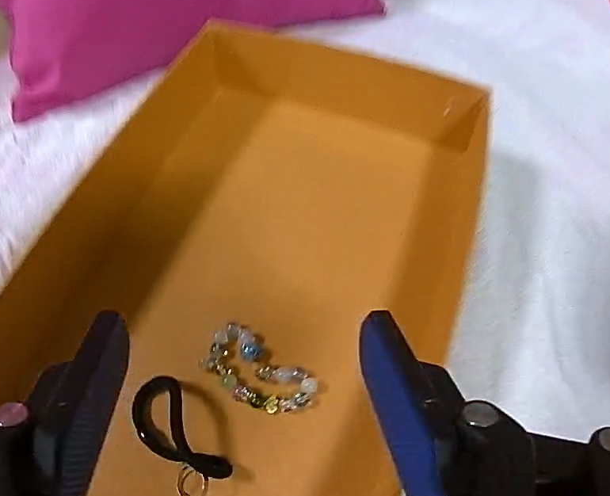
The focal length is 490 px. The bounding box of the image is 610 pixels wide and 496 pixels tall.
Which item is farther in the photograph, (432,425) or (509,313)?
(509,313)

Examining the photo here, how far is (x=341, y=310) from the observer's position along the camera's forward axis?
0.889 ft

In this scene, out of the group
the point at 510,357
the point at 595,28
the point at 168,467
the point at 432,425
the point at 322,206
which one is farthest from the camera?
the point at 595,28

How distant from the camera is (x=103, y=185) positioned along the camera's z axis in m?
0.261

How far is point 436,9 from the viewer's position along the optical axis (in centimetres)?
55.0

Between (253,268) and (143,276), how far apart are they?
0.065m

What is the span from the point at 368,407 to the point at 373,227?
0.369ft

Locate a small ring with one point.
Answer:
(181, 488)

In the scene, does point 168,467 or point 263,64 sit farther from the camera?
point 263,64

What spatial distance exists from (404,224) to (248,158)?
114mm

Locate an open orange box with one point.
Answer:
[470, 159]

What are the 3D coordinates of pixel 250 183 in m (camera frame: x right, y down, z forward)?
(-0.035, -0.042, 0.315)

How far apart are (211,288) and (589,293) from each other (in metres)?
0.250

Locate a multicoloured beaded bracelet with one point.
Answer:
(264,374)

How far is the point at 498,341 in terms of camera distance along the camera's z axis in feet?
0.880

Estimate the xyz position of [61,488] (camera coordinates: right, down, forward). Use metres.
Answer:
(-0.037, 0.040, 0.064)

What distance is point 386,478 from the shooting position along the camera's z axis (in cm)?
21.0

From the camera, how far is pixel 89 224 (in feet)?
0.854

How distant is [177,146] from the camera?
32.7cm

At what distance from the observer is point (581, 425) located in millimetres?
240
